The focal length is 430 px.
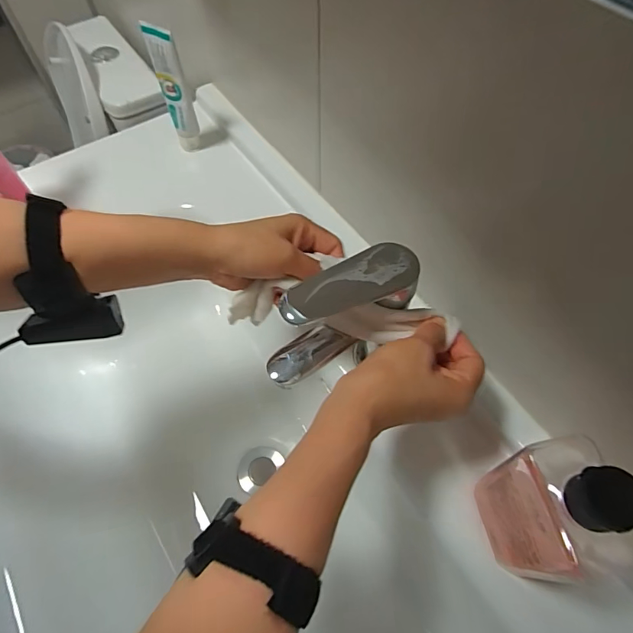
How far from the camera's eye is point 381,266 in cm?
30.8

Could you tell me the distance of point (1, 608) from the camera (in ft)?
1.27

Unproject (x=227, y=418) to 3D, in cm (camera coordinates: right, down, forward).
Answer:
(-11.9, 13.6, 56.7)

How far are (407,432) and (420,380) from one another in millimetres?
211

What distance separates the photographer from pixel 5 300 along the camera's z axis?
28.8cm

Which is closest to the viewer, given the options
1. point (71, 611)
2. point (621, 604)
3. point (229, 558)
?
point (229, 558)

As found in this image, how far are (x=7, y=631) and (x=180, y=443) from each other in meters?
0.23

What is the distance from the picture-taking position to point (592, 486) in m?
0.23

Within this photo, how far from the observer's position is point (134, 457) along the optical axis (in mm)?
520

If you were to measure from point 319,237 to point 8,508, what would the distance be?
0.42m

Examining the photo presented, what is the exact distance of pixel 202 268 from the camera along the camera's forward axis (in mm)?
328

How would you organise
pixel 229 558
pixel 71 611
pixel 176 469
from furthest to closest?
1. pixel 176 469
2. pixel 71 611
3. pixel 229 558

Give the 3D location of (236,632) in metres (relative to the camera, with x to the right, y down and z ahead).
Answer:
(-0.038, 0.148, 0.197)

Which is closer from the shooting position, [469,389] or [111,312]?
[469,389]

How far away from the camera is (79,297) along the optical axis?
1.019 ft

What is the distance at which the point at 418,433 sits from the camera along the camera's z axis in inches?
18.16

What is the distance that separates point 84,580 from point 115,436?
0.16 m

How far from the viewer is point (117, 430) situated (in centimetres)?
53.5

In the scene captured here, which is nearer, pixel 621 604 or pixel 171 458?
pixel 621 604

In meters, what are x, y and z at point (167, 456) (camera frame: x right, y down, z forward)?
(-0.186, 0.174, 0.529)

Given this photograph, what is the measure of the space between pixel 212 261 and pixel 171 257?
2.9 centimetres

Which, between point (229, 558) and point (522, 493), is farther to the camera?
point (522, 493)

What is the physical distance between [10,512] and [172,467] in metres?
0.16
